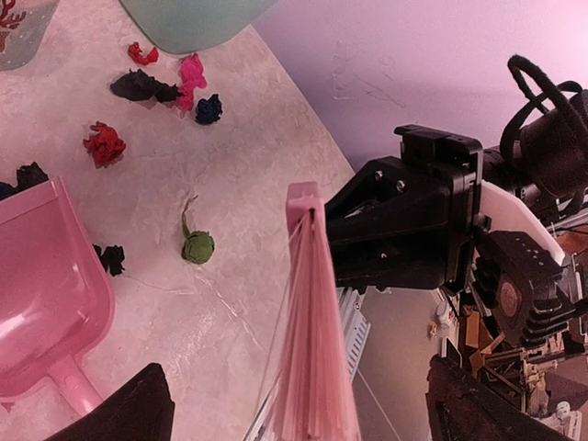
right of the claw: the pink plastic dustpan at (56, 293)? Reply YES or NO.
NO

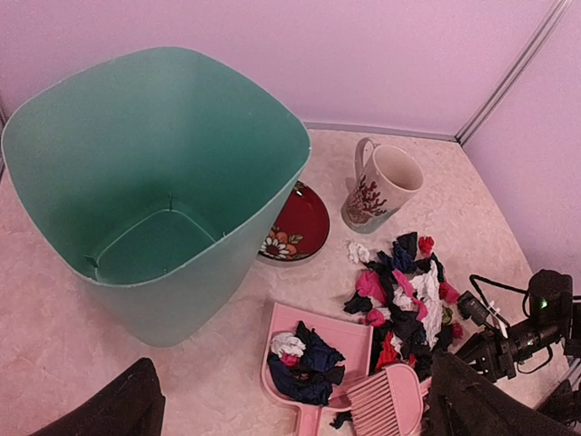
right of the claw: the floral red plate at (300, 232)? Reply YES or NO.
YES

